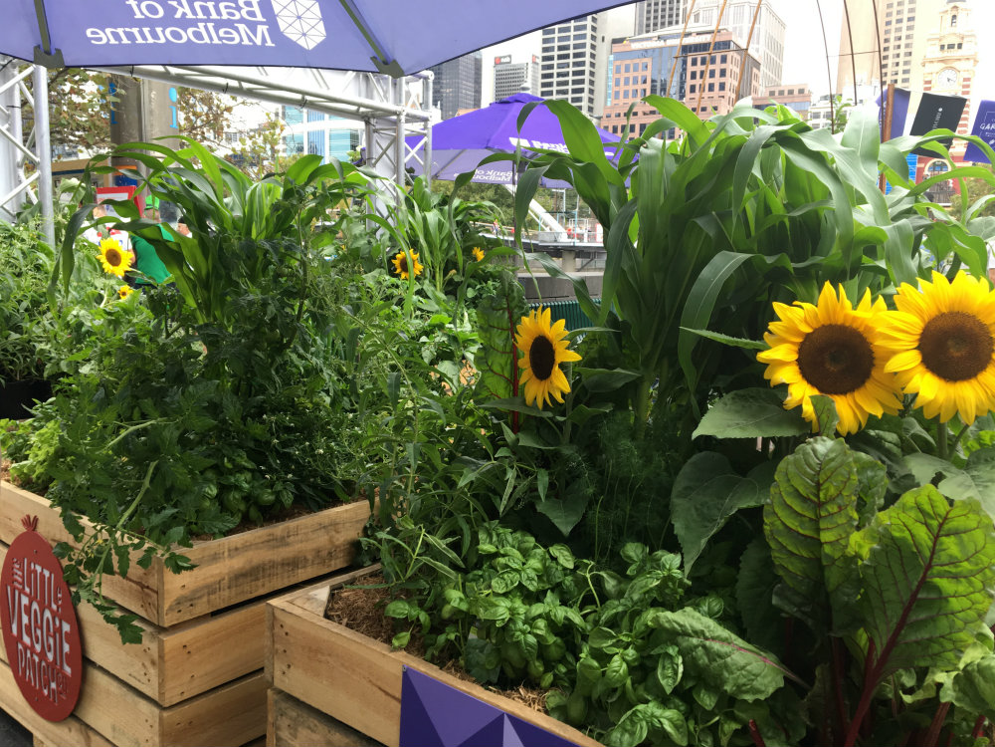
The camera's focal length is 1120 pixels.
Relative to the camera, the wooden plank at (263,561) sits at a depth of 2.52 m.
